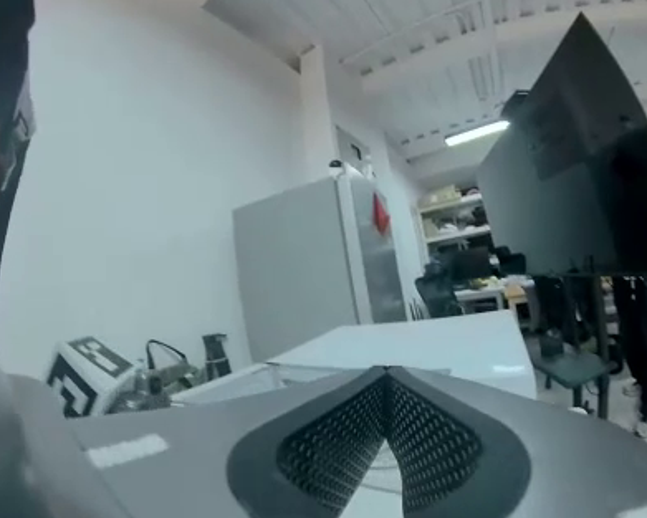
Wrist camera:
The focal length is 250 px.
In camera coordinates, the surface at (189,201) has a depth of 1.065 m.
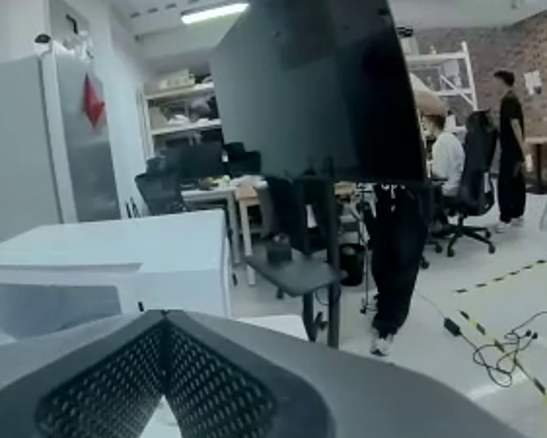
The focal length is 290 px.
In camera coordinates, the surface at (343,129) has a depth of 0.818 m.
